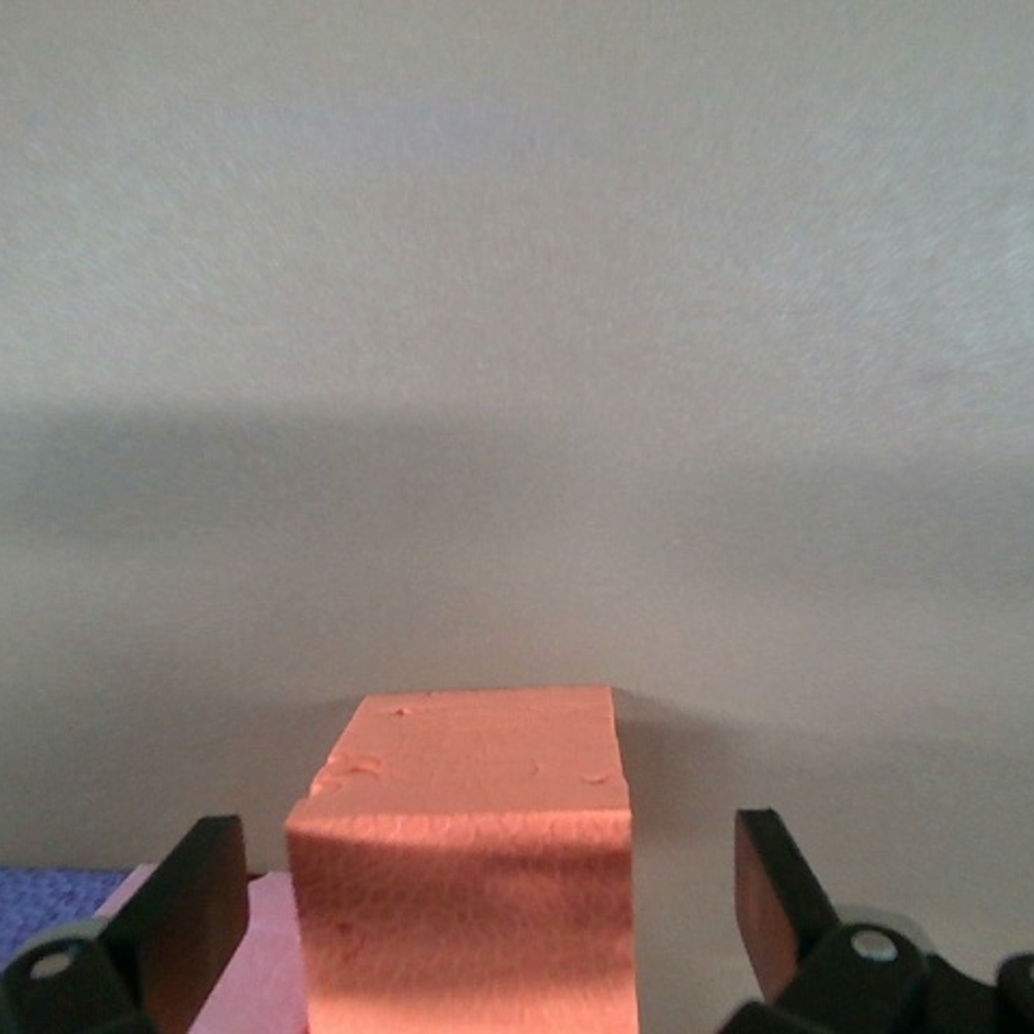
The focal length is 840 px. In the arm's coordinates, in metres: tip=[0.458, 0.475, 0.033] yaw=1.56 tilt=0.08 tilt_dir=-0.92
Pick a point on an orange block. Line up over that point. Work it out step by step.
Orange block: at (459, 830)
Where the gripper would land: (493, 823)
Gap right in the picture ≈ -0.001 m
Gap up in the picture ≈ 0.016 m
Picture right, in the arm's axes = (cos(yaw), sin(yaw)) = (cos(1.56), sin(1.56)) = (0.011, 1.000)
Picture up, in the arm's axes = (-sin(yaw), cos(yaw)) = (-1.000, 0.011)
Move = gap right · picture right + gap up · picture up = -0.001 · (0.011, 1.000) + 0.016 · (-1.000, 0.011) = (-0.016, -0.001) m
Goal = tip + move = (0.458, 0.475) + (-0.016, -0.001) = (0.442, 0.474) m
Distance to move = √((-0.016)² + (-0.001)²) = 0.016 m
Lined up to begin with (within 0.02 m)? 0.016 < 0.02, so yes
